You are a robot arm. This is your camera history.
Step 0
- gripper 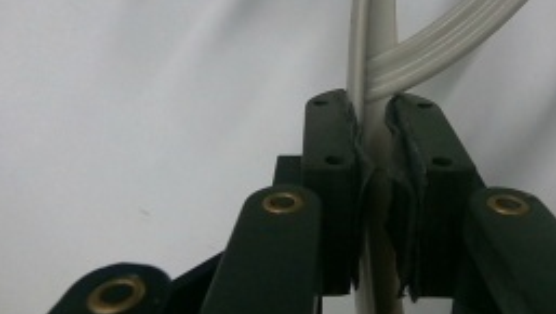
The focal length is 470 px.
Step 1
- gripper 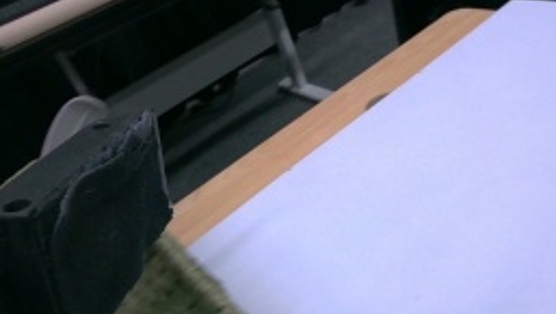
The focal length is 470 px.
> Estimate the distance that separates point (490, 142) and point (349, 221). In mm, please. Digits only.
146
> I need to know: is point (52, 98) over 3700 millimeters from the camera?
nope
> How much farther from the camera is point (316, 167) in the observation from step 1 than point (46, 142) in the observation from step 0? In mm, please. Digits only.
250
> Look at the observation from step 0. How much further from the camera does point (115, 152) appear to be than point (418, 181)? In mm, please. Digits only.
107
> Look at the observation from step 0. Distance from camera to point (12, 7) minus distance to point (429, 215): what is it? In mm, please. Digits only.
167
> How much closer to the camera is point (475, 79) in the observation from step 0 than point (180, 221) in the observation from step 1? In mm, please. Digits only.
356
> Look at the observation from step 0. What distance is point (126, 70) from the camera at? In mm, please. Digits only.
198
